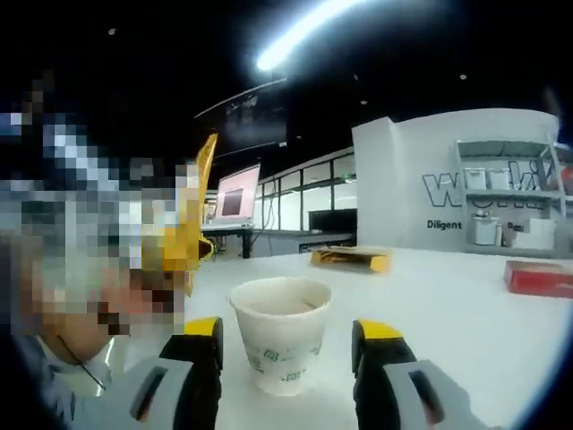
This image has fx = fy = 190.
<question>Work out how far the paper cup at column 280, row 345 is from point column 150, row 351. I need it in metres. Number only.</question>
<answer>0.16</answer>
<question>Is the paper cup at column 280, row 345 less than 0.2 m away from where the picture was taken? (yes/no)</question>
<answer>yes</answer>
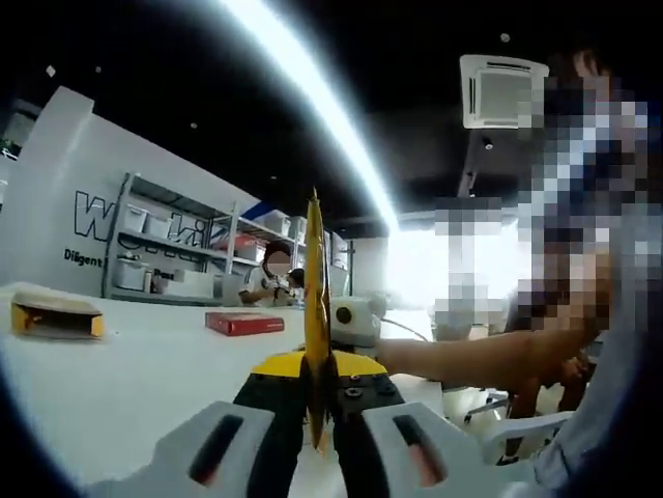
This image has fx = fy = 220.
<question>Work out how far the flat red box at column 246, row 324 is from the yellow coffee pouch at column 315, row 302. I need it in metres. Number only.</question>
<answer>0.58</answer>
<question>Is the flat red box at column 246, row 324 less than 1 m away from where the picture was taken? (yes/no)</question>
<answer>yes</answer>
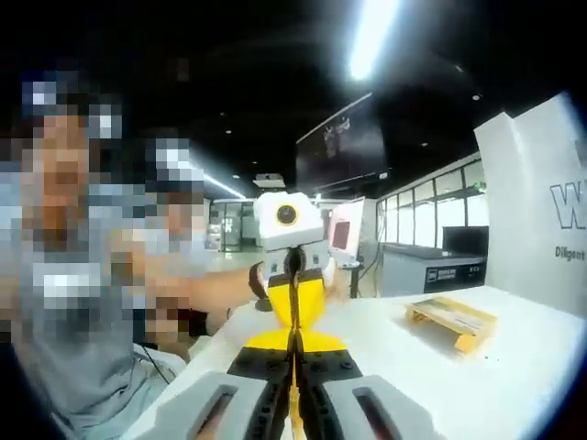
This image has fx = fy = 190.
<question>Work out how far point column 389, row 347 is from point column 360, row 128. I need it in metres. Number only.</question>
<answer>0.70</answer>
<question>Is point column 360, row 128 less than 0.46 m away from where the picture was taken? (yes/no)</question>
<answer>no</answer>
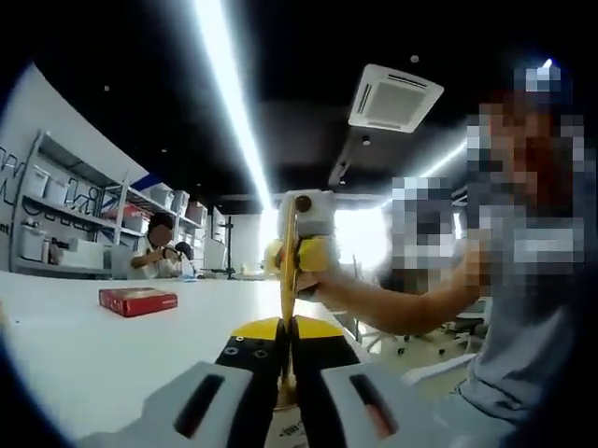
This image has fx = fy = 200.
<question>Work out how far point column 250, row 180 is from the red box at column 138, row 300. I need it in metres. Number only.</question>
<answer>3.87</answer>
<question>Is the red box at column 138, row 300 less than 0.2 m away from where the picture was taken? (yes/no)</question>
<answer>no</answer>
